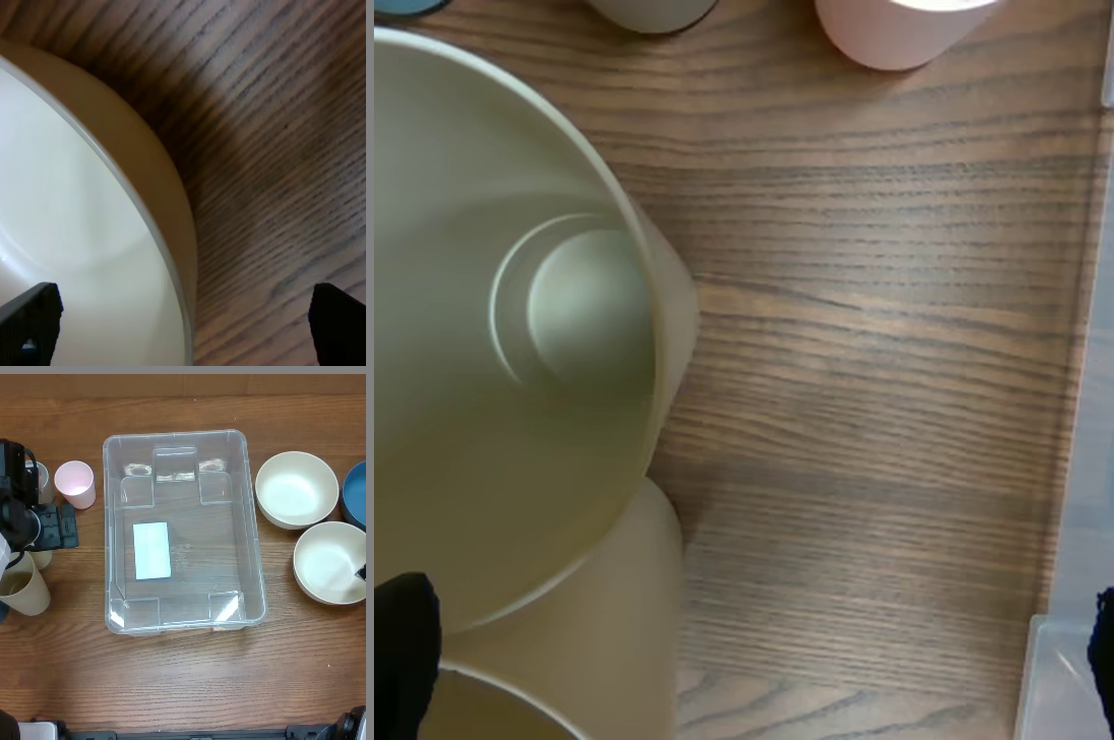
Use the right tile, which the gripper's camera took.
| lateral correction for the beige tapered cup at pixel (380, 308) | Left by 0.101 m. |
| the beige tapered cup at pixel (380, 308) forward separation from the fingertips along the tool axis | 0.091 m. |
